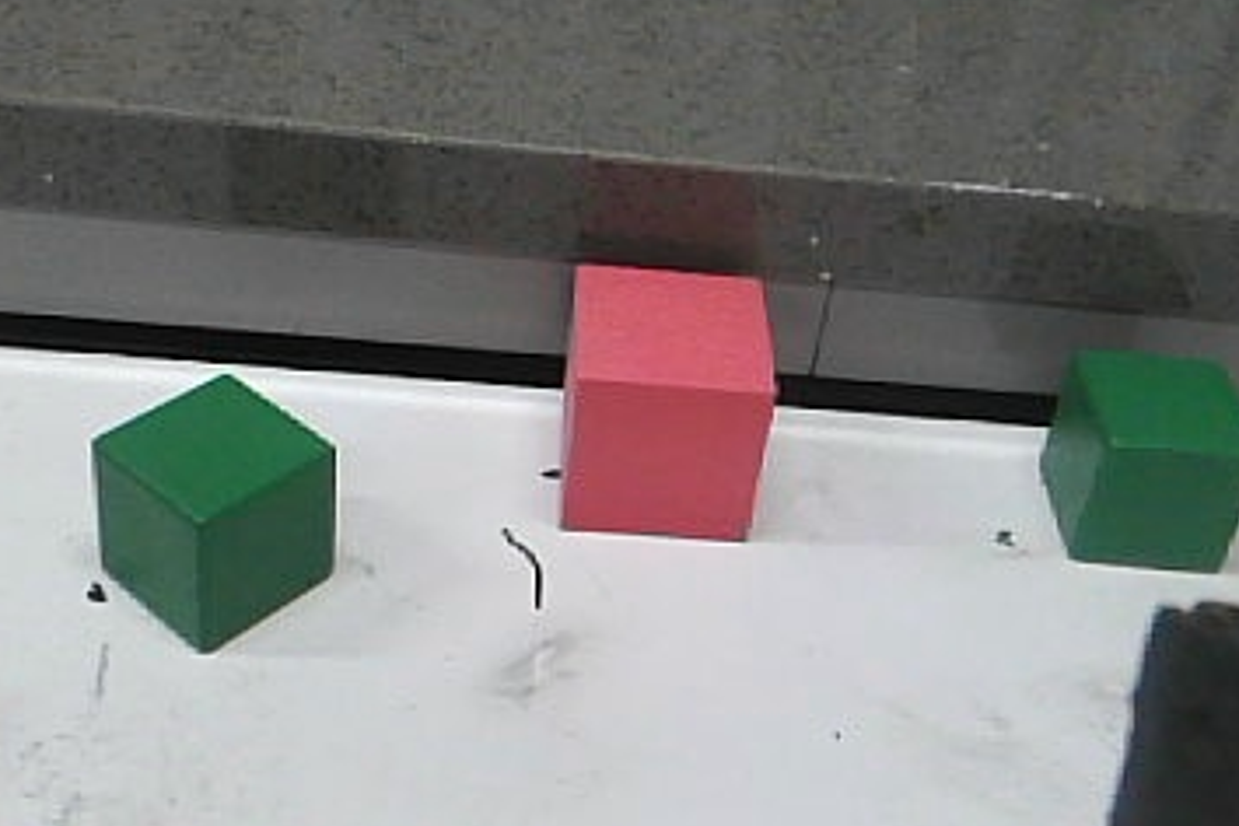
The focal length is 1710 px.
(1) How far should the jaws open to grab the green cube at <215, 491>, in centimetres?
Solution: 7.4
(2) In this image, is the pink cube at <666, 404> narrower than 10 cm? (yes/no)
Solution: Yes
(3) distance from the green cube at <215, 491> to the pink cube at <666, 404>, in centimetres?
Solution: 13.1
